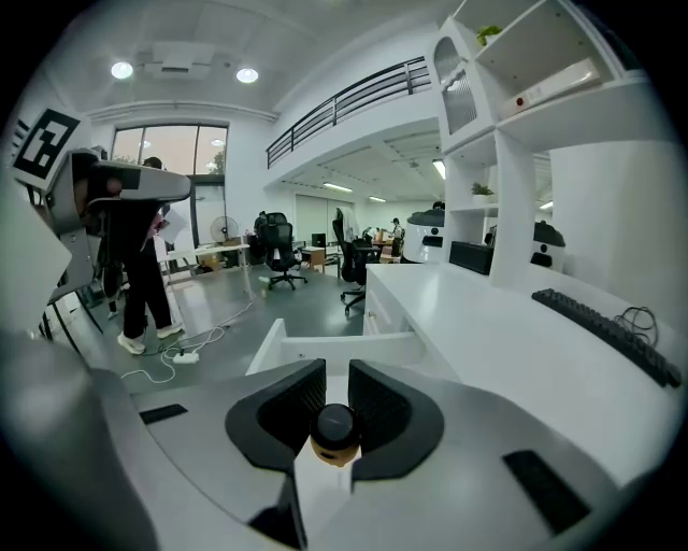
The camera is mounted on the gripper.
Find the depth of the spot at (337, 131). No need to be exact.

235 centimeters

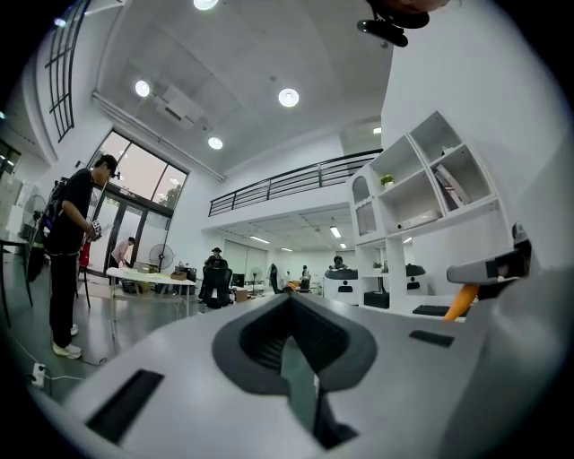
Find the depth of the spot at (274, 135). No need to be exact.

432 centimeters

